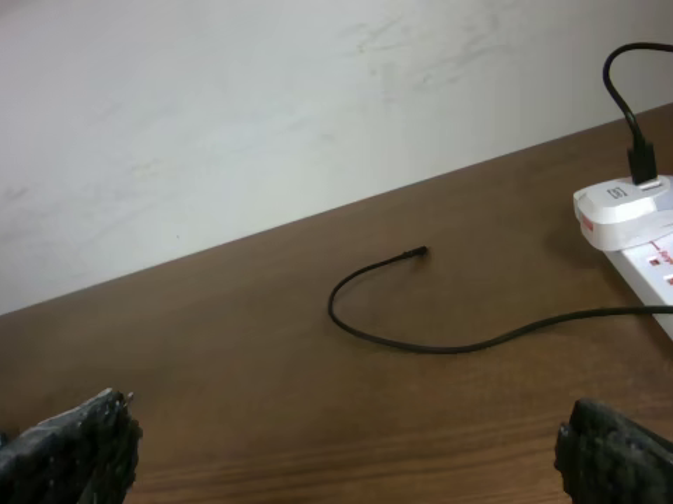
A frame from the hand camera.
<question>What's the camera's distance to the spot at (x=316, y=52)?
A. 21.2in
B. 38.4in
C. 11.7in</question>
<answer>A. 21.2in</answer>
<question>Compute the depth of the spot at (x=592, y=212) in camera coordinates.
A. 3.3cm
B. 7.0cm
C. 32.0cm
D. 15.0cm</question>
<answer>C. 32.0cm</answer>
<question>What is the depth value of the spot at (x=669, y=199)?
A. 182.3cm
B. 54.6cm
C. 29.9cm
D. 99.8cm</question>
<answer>C. 29.9cm</answer>
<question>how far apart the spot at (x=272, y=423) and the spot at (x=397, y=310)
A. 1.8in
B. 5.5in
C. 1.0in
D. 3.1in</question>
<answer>B. 5.5in</answer>
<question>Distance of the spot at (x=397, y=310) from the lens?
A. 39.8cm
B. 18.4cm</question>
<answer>A. 39.8cm</answer>
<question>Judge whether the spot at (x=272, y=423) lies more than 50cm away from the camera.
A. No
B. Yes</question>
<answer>A. No</answer>
